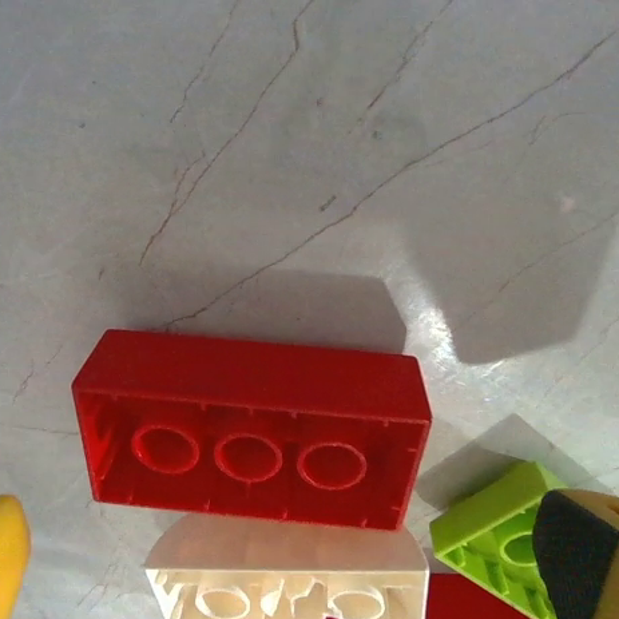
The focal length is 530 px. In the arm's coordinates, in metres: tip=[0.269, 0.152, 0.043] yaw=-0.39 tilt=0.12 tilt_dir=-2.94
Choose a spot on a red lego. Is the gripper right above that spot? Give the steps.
Red lego: pixel (201, 424)
Spot straight below the gripper: (286, 475)
Gap right in the image ≈ -0.017 m
Gap up in the image ≈ 0.010 m
Image right, in the arm's axes = (cos(yaw), sin(yaw)) = (cos(-0.39), sin(-0.39)) = (0.925, -0.380)
Image up, in the arm's axes = (-sin(yaw), cos(yaw)) = (0.380, 0.925)
Move = gap right × image right + gap up × image up = -0.017 × (0.925, -0.380) + 0.010 × (0.380, 0.925) = (-0.012, 0.016) m
Target = tip + move = (0.269, 0.152) + (-0.012, 0.016) = (0.257, 0.168) m
Distance to move = √((-0.012)² + 0.016²) = 0.02000 m
Lined up (within 0.02 m)? 0.02000 ≥ 0.02, so no
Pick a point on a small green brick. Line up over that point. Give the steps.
Small green brick: pixel (483, 538)
Spot straight below the gripper: (286, 475)
Gap right in the image ≈ 0.046 m
Gap up in the image ≈ -0.032 m
Image right, in the arm's axes = (cos(yaw), sin(yaw)) = (cos(-0.39), sin(-0.39)) = (0.925, -0.380)
Image up, in the arm's axes = (-sin(yaw), cos(yaw)) = (0.380, 0.925)
Move = gap right × image right + gap up × image up = 0.046 × (0.925, -0.380) + (-0.032) × (0.380, 0.925) = (0.030, -0.047) m
Target = tip + move = (0.269, 0.152) + (0.030, -0.047) = (0.299, 0.105) m
Distance to move = √(0.030² + (-0.047)²) = 0.056 m
Lined up to begin with (within 0.02 m)? 0.056 ≥ 0.02, so no
